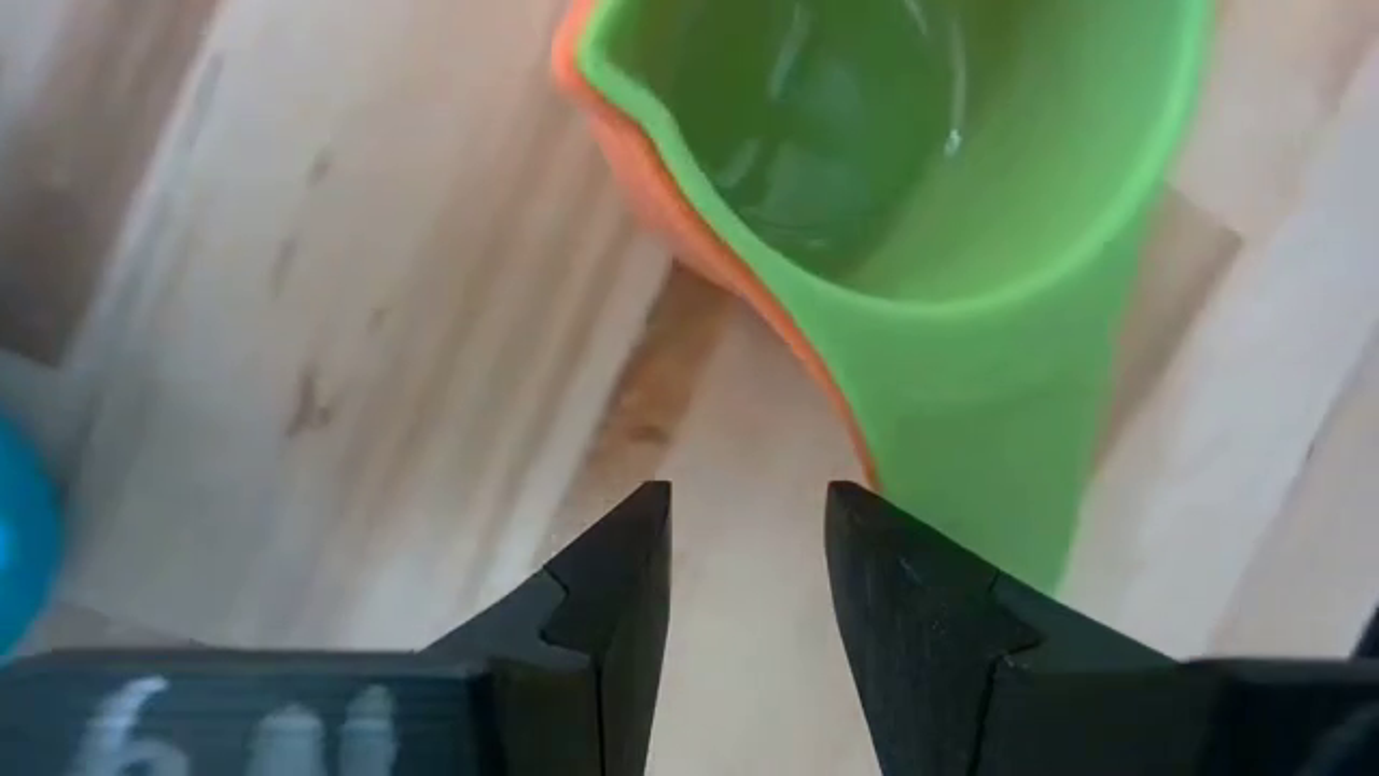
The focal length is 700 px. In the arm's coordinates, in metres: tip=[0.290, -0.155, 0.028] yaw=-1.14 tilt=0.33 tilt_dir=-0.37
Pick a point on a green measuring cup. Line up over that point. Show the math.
Green measuring cup: pixel (916, 147)
Going straight down, the gripper lands at: (698, 463)
Offset right in the image ≈ 0.045 m
Offset up in the image ≈ 0.065 m
Image right, in the arm's axes = (cos(yaw), sin(yaw)) = (cos(-1.14), sin(-1.14)) = (0.418, -0.909)
Image up, in the arm's axes = (-sin(yaw), cos(yaw)) = (0.909, 0.418)
Move = offset right * image right + offset up * image up = 0.045 * (0.418, -0.909) + 0.065 * (0.909, 0.418) = (0.078, -0.014) m
Target = tip + move = (0.290, -0.155) + (0.078, -0.014) = (0.368, -0.169) m
Length of the move = sqrt(0.078^2 + (-0.014)^2) = 0.079 m
Lined up to begin with (within 0.02 m)? 0.079 >= 0.02, so no
